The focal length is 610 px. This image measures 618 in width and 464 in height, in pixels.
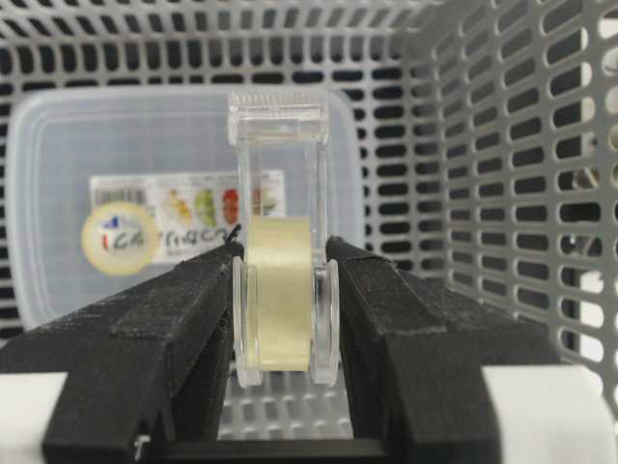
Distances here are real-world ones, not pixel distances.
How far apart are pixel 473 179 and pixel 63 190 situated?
260mm

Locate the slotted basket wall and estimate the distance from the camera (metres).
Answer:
[501, 145], 0.373 metres

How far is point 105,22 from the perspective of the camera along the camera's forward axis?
412 mm

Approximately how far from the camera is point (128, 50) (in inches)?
17.61

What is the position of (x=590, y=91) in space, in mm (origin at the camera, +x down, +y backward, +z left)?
(-66, -294, -141)

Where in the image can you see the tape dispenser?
(285,291)

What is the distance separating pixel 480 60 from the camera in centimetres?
38.7

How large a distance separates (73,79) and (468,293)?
31.9 cm

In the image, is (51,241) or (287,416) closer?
(51,241)

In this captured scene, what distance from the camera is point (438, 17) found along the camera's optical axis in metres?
0.422

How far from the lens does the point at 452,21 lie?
1.346 ft

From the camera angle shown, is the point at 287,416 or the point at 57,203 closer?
the point at 57,203

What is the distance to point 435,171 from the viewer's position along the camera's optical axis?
46.5 cm

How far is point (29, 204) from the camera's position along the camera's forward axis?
358 millimetres

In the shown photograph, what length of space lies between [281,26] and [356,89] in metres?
0.076

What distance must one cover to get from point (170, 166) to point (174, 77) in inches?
4.48

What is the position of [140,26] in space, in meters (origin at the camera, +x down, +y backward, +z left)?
(-0.136, -0.415, 0.106)

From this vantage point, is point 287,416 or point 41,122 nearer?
point 41,122

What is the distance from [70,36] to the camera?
1.395 ft
